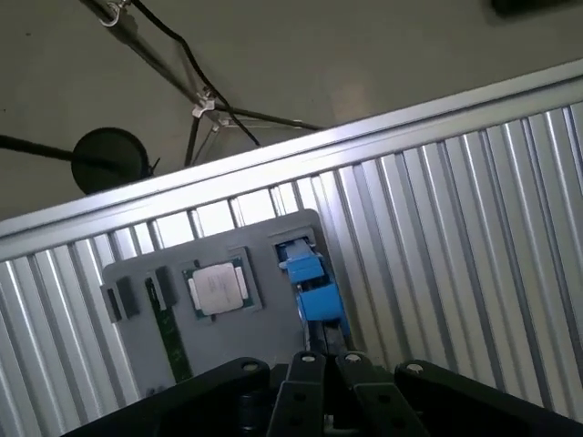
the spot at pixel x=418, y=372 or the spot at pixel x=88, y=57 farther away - the spot at pixel x=88, y=57
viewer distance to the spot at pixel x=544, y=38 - 1.125m
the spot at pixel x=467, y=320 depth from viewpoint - 0.340m
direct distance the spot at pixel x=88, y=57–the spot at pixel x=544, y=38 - 1.433m
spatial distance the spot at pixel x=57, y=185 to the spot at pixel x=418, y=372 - 1.295m
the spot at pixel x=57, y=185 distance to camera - 1.130m
